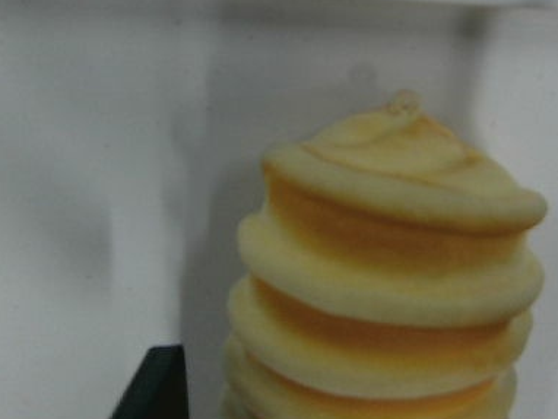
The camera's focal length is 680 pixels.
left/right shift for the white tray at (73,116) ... 2.8 inches left
